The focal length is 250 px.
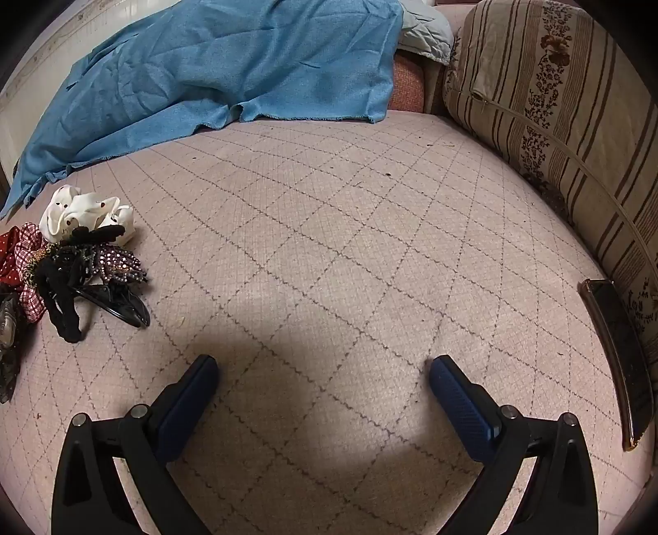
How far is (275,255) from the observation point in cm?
14.7

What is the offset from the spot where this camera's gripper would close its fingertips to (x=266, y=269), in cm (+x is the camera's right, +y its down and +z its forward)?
(-3.4, -4.5, 1.1)

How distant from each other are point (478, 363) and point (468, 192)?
6.70 inches

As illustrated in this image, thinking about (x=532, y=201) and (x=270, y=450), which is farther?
(x=532, y=201)

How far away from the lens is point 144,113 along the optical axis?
284 millimetres

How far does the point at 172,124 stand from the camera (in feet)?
0.99

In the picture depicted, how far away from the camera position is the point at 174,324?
11.7 cm

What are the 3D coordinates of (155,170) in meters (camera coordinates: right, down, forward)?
(-0.197, -0.132, 0.224)

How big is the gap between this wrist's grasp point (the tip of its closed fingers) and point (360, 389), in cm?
3.3

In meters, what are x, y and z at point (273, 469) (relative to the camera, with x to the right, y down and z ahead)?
(-0.021, 0.074, 0.080)

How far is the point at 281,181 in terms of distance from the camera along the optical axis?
196mm

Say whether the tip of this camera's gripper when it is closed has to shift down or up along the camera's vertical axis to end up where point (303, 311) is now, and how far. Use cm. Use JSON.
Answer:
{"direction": "up", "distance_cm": 2.3}

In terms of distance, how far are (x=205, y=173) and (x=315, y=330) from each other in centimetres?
19.4

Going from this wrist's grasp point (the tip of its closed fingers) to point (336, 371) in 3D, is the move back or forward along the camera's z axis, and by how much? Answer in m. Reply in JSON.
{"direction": "back", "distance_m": 0.023}

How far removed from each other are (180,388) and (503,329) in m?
0.16

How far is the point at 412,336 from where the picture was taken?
4.58 inches

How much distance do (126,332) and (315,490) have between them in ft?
0.42

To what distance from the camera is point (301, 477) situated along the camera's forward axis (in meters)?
0.08

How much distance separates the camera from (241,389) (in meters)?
0.10

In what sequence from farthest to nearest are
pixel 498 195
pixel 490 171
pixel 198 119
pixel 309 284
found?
1. pixel 198 119
2. pixel 490 171
3. pixel 498 195
4. pixel 309 284

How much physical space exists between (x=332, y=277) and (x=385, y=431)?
3.26 inches

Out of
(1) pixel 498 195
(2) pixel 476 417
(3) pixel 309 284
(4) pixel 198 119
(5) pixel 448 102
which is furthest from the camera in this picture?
(5) pixel 448 102

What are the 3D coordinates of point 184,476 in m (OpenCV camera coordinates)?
(-0.060, 0.082, 0.072)

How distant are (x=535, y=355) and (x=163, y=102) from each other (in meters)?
0.56

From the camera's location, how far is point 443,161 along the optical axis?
0.786 ft

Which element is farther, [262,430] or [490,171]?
[490,171]

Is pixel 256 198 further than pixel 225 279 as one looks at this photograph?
Yes
